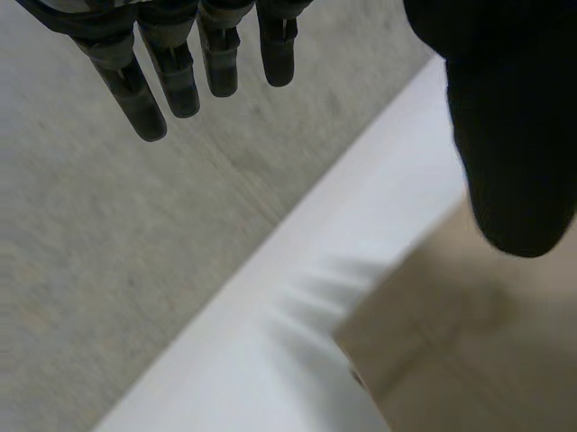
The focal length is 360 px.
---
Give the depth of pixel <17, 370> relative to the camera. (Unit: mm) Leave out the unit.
430

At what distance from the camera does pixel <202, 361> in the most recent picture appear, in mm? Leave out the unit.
390

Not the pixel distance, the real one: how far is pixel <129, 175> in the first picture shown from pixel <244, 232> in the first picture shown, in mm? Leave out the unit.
181

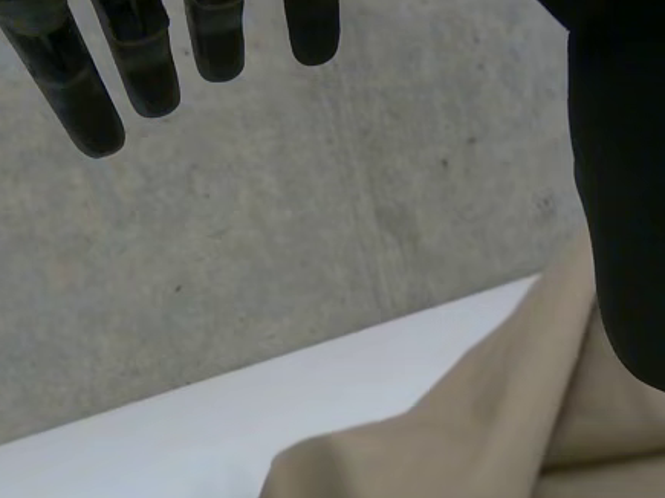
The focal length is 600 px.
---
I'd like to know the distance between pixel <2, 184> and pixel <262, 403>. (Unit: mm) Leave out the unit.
318

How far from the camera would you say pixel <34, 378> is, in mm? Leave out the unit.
584

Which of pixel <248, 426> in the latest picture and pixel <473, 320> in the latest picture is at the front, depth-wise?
pixel <248, 426> in the latest picture

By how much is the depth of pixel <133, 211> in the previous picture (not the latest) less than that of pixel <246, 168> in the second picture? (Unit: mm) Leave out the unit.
131

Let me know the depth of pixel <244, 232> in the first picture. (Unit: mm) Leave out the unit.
540

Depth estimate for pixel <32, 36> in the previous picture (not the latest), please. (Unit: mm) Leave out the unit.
443

